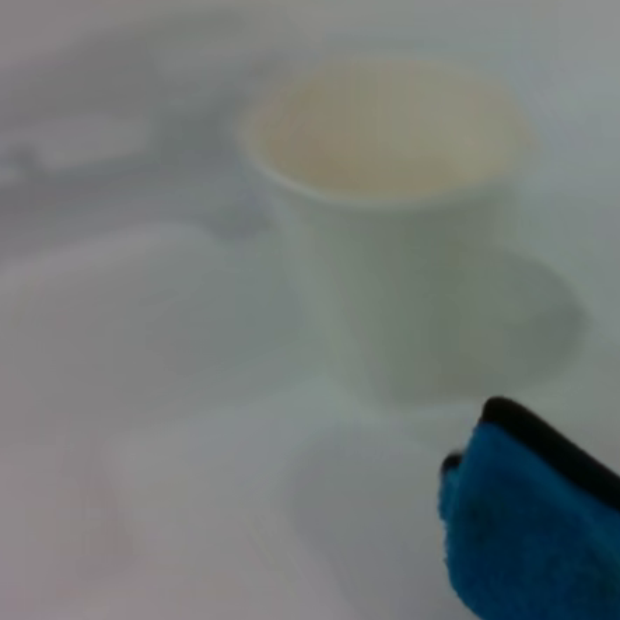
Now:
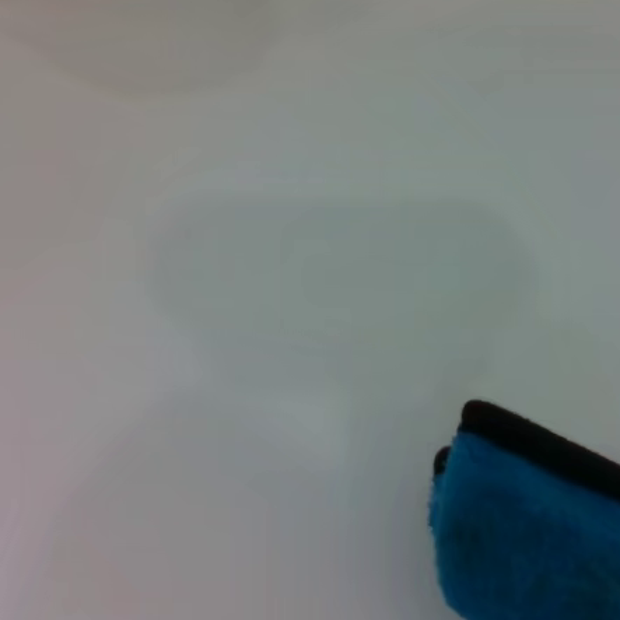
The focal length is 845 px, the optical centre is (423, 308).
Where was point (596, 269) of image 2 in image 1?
out of view
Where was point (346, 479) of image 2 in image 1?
out of view
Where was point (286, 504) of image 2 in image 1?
out of view
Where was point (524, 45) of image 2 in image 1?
out of view
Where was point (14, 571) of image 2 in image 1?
out of view
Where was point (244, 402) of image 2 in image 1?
out of view
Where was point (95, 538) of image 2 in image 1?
out of view
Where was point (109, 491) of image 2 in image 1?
out of view
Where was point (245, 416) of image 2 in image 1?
out of view
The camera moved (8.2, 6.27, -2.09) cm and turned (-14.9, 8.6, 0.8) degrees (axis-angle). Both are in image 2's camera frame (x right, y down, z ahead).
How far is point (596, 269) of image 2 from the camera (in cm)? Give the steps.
Same point in image 1: out of view, so can't triangulate
Estimated depth ≈ 23.9 cm
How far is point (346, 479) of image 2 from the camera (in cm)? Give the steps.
Same point in image 1: out of view, so can't triangulate
Estimated depth ≈ 19.9 cm
